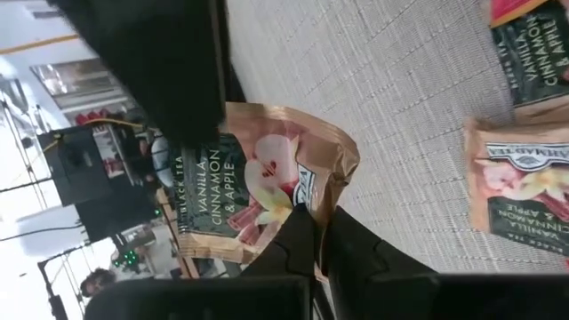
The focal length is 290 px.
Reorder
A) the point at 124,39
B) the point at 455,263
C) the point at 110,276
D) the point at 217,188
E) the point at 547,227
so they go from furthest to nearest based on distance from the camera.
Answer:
1. the point at 110,276
2. the point at 455,263
3. the point at 547,227
4. the point at 217,188
5. the point at 124,39

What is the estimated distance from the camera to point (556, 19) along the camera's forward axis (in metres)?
0.117

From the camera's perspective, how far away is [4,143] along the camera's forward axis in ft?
7.733

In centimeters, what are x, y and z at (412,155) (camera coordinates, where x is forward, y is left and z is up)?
(19.8, -8.6, 0.6)

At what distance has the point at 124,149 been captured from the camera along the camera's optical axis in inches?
91.79

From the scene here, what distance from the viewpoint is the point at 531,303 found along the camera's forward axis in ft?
0.114

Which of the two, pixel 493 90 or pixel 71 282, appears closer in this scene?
pixel 493 90

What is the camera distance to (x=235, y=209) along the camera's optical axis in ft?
0.386

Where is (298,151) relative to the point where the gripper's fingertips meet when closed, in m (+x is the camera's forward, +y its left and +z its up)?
(-0.005, 0.006, 0.023)

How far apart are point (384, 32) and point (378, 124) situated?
0.206 ft

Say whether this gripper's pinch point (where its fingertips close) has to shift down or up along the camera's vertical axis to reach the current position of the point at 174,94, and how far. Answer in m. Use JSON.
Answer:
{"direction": "up", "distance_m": 0.037}

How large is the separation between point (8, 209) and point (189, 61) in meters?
3.148

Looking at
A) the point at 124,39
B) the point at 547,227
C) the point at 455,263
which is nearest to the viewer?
the point at 124,39

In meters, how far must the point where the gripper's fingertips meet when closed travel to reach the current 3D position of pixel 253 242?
0.028

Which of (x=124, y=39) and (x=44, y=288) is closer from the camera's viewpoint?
(x=124, y=39)

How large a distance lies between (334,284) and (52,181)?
269.1cm

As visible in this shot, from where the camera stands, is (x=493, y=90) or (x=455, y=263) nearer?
(x=493, y=90)

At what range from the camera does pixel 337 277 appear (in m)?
0.079

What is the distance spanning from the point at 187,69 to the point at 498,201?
0.565ft

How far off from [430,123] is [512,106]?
0.147ft

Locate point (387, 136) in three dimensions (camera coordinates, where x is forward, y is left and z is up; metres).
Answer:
(0.211, -0.074, 0.020)

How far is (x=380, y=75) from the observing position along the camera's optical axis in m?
0.199

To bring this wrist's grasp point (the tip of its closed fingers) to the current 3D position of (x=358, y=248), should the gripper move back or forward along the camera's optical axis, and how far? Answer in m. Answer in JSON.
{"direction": "back", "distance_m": 0.040}

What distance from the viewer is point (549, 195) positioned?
137mm

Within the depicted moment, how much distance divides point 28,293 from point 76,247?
0.467 m

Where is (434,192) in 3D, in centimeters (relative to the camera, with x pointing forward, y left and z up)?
(19.2, -9.9, -2.0)

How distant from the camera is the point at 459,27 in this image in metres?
0.149
